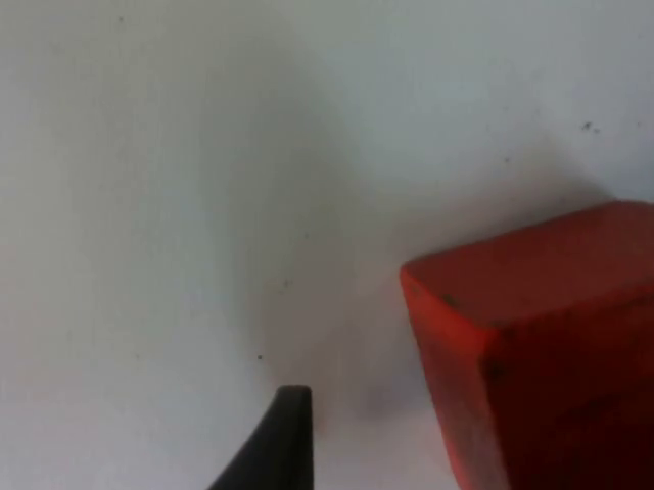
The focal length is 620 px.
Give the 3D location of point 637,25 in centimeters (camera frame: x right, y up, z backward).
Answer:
(6.1, 4.6, -12.6)

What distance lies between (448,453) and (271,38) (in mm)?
93

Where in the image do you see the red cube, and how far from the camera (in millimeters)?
[542,338], 83 millimeters

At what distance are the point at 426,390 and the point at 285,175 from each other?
55 millimetres

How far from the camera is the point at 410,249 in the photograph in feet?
0.427

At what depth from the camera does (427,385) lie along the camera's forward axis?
5.29 inches

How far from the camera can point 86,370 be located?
129mm

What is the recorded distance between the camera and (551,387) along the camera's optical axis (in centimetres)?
8.4

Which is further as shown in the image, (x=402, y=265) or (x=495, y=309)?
(x=402, y=265)

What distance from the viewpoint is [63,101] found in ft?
0.398

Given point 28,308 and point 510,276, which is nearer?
point 510,276

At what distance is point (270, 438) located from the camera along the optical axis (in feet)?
0.307

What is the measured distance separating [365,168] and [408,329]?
0.115 ft

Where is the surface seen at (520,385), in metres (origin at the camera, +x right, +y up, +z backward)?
(0.025, -0.017, -0.084)

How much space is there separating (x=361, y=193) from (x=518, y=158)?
0.108 ft

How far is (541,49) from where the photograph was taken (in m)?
0.126

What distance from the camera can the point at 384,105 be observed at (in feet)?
0.411
